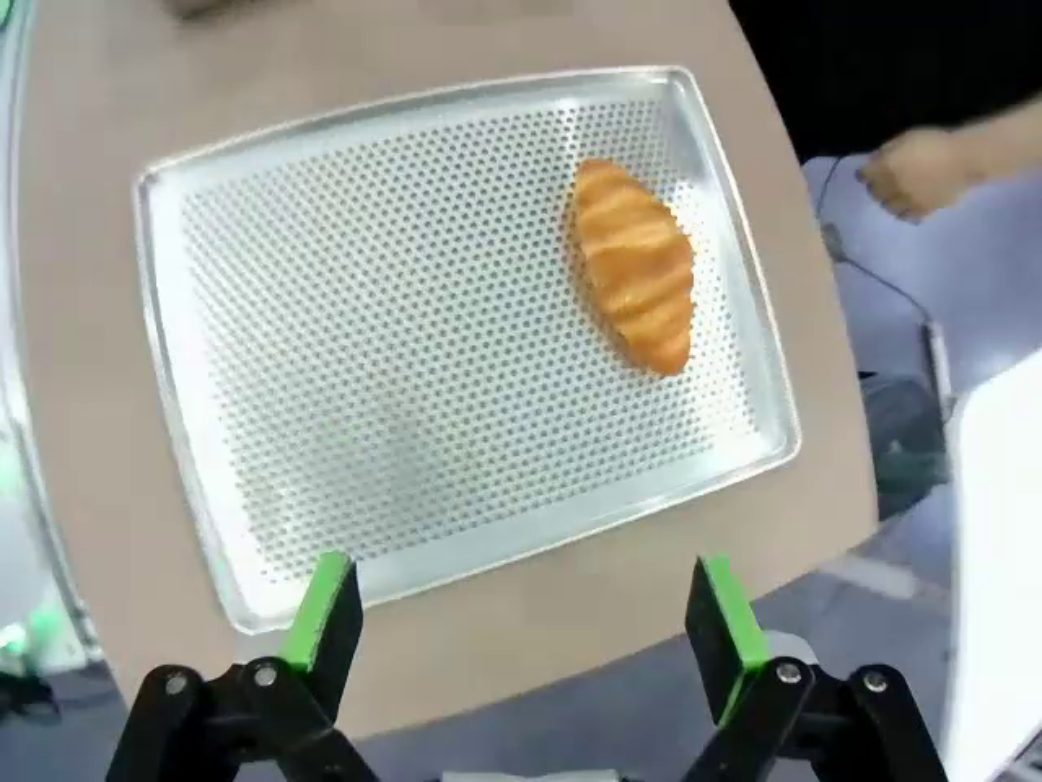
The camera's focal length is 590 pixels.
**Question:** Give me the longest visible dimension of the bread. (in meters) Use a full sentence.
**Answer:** The length of the bread is about 0.137 metres.

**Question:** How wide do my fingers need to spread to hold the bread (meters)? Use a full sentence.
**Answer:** The bread is approximately 0.065 metres in width.

